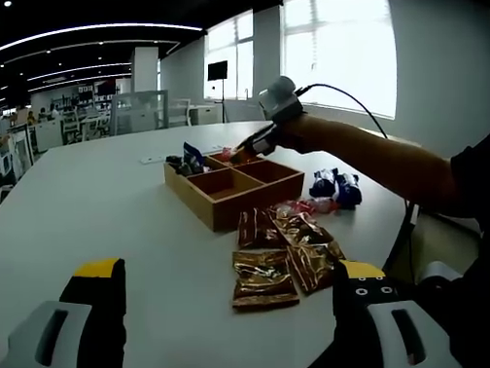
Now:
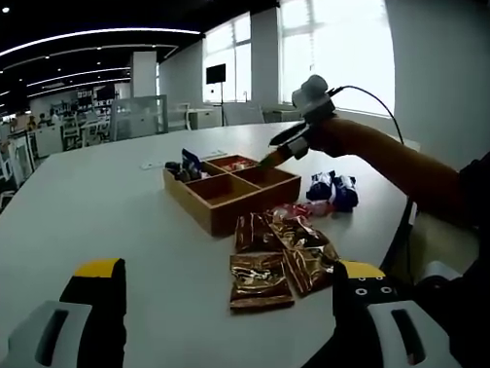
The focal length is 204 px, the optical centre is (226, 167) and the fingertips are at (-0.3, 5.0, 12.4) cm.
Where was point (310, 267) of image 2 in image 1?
[315, 264]
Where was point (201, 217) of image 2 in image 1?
[203, 212]
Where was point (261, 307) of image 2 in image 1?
[264, 305]
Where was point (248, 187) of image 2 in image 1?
[250, 182]
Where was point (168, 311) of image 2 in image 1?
[169, 309]
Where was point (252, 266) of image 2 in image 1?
[256, 263]
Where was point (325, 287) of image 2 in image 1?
[329, 285]
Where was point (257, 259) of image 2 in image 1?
[260, 256]
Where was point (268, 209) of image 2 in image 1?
[272, 205]
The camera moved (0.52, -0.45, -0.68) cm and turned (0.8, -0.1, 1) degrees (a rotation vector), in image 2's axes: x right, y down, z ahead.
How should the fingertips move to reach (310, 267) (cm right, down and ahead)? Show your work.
In image 1: (315, 264)
Lens distortion: too large to triangulate
Estimated depth ≈ 19.8 cm
Right of the camera ≈ 9.6 cm
Down from the camera ≈ 11.3 cm
From the fingertips = (right, down, depth) − fingertips = (9.6, 11.3, 19.8) − (-0.3, 5.0, 12.4) = (9.9, 6.3, 7.4) cm
Between the fingers? no
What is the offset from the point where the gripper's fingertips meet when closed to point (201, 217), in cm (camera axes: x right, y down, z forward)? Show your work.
In image 1: (203, 212)
Lens distortion: small
With the camera's turn undone = (203, 212) rotated by (-0.8, 0.1, -1) degrees = (204, 215)
Parallax in x = 204 − 201 = 3 px, too small to triangulate
Estimated depth ≈ 29.7 cm
Right of the camera = (x − centre x) × depth ÷ focal length = (201 − 226) × 29.7 ÷ 204 = -3.6 cm
Down from the camera = (y − centre y) × depth ÷ focal length = (217 − 167) × 29.7 ÷ 204 = 7.3 cm
From the fingertips = (right, down, depth) − fingertips = (-3.6, 7.3, 29.7) − (-0.3, 5.0, 12.4) = (-3.3, 2.3, 17.3) cm
Between the fingers? no
